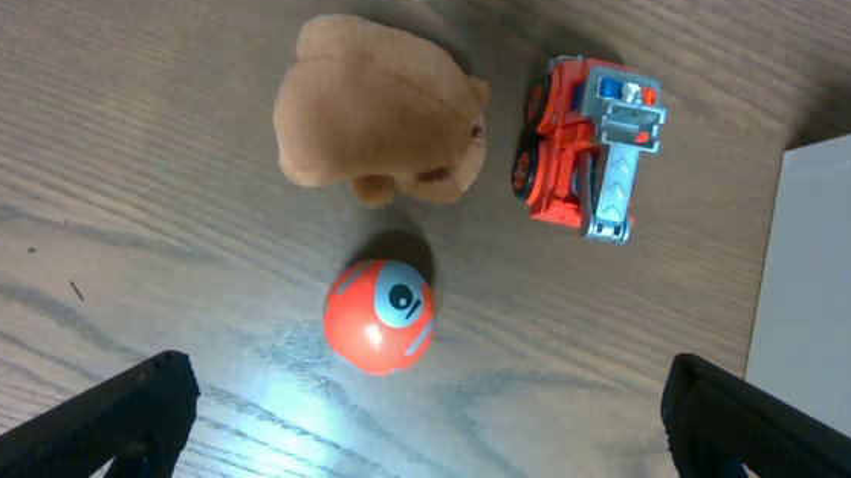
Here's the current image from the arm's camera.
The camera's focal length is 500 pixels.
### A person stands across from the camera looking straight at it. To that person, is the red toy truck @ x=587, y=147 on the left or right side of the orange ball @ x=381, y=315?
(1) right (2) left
(2)

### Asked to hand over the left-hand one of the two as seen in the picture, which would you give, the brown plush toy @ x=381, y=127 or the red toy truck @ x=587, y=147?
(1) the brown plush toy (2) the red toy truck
(1)

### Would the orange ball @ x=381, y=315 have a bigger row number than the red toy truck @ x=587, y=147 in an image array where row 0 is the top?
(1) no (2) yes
(2)

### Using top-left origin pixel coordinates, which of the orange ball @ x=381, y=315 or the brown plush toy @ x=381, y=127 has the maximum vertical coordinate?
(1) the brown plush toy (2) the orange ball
(2)

